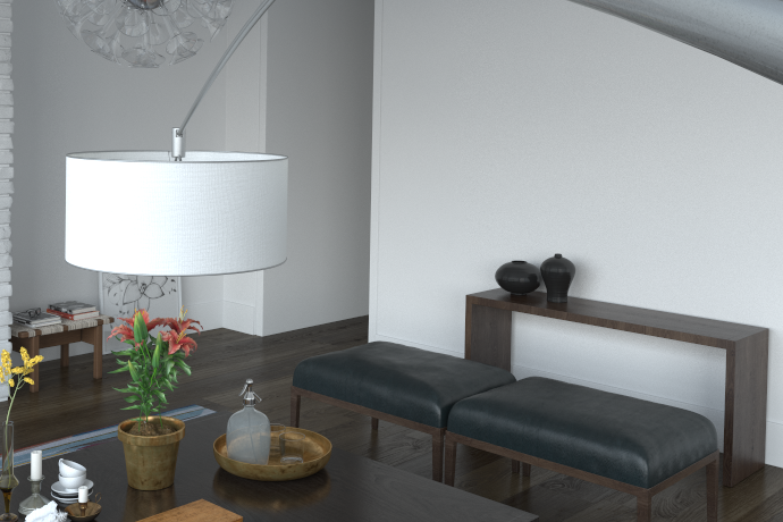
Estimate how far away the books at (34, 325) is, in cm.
563.7
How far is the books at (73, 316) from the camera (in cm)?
583.8
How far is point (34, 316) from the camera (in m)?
5.62
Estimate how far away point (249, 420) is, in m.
3.15
